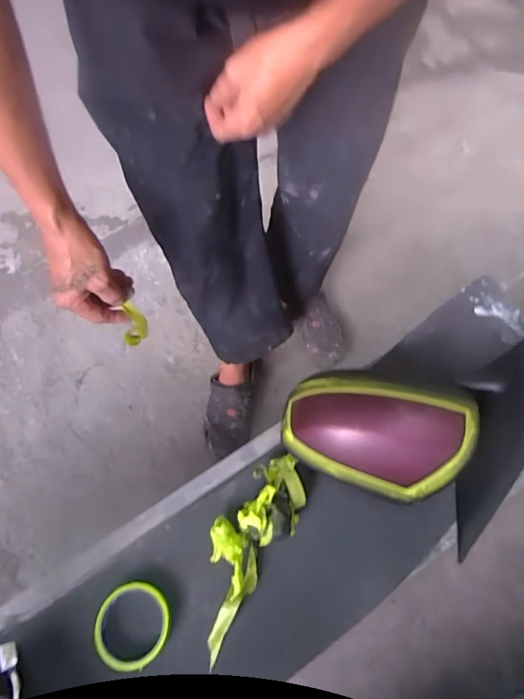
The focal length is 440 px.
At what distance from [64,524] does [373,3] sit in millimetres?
969

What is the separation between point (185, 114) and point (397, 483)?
1.670 ft

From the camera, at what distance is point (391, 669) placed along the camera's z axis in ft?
2.587

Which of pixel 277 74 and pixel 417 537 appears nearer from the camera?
pixel 277 74

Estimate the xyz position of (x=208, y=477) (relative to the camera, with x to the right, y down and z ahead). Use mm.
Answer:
(-77, 183, 627)

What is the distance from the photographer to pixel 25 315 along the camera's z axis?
117.1 cm

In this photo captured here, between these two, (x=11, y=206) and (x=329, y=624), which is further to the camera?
(x=11, y=206)

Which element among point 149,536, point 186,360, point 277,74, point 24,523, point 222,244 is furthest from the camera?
point 186,360

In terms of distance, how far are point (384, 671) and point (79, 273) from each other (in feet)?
2.772

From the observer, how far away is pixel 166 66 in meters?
0.453

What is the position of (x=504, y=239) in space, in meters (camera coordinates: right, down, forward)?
(0.679, -0.308, 1.223)

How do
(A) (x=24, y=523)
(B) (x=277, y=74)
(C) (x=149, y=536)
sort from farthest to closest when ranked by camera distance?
1. (A) (x=24, y=523)
2. (C) (x=149, y=536)
3. (B) (x=277, y=74)

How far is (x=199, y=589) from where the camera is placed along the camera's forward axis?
0.565 m

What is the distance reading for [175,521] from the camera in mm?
600

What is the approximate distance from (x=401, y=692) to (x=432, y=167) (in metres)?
1.351

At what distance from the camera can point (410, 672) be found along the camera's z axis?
30.83 inches

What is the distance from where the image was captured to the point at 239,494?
2.025ft

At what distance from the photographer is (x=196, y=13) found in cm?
41.5

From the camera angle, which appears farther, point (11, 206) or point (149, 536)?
point (11, 206)

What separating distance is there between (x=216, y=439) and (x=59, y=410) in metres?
0.404

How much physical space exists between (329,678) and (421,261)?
1.000 m

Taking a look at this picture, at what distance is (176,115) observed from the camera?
49.4 centimetres

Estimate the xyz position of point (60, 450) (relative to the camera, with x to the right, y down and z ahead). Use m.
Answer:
(-0.460, 0.230, 0.997)
